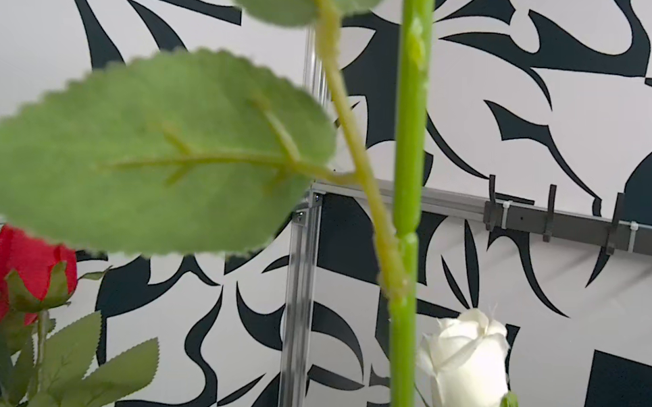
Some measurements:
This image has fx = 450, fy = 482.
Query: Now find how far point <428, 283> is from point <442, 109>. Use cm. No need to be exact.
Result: 26
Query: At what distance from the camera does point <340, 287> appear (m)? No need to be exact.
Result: 0.80
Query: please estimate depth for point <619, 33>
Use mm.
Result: 519
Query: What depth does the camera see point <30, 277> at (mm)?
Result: 339
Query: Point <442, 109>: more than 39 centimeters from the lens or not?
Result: Yes.
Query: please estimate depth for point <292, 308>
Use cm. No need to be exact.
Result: 84
